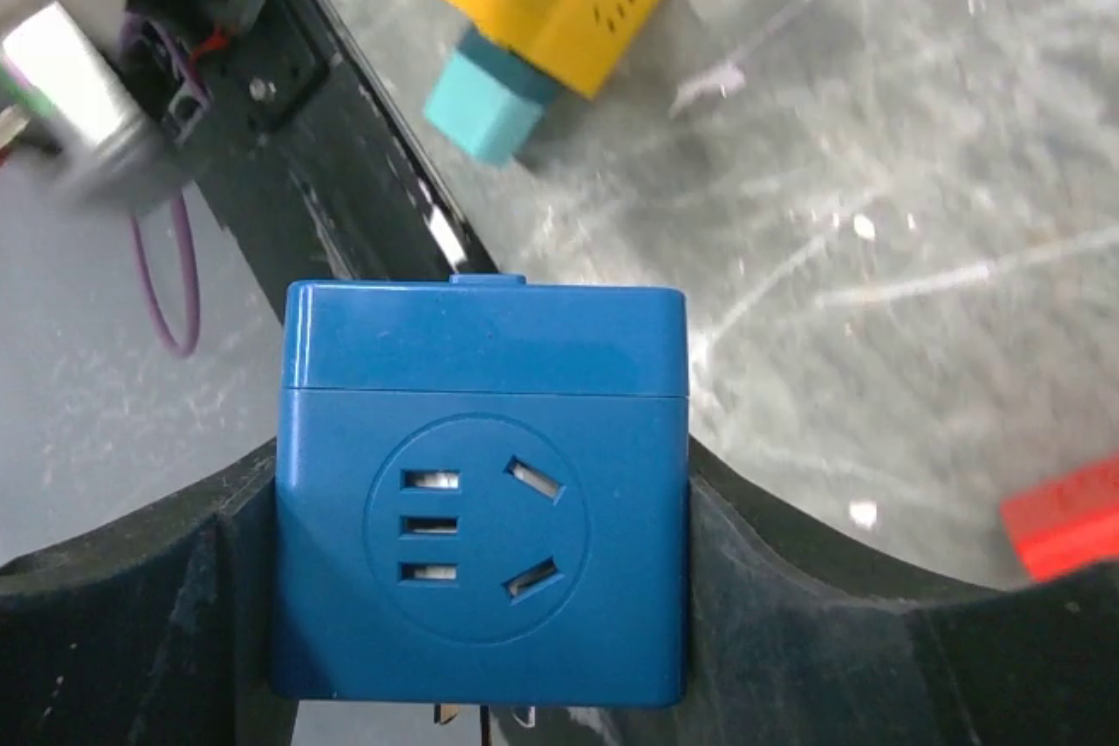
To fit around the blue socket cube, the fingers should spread 5.8 centimetres.
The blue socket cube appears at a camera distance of 10.2 centimetres.
